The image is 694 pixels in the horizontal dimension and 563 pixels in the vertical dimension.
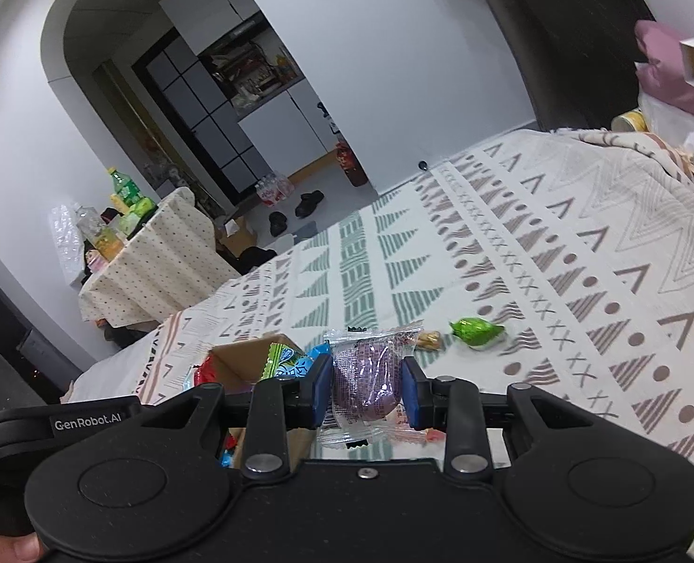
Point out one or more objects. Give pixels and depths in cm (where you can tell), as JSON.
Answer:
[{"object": "clear-wrapped purple snack", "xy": [367, 378]}, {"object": "green foil candy", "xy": [475, 331], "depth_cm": 33.0}]

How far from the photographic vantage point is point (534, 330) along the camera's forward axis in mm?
321

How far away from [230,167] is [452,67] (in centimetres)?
257.9

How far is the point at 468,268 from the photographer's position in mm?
440

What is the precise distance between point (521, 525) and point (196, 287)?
3.737 feet

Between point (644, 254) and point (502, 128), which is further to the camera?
point (502, 128)

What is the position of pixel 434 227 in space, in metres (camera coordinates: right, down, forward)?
(0.142, -0.088, 0.550)

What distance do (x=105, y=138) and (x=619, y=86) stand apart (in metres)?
2.284

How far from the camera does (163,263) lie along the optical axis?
99.6cm

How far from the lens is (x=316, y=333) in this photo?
52.8 cm

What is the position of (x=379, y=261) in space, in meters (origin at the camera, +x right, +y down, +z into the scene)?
(0.053, -0.033, 0.577)

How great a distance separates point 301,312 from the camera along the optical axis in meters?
0.602

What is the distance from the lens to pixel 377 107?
1.437m

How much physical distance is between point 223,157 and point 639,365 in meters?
3.598

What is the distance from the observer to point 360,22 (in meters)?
1.191

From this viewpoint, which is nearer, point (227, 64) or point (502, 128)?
point (502, 128)

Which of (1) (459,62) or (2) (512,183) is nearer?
(2) (512,183)

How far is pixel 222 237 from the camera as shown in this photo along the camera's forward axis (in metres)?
2.263
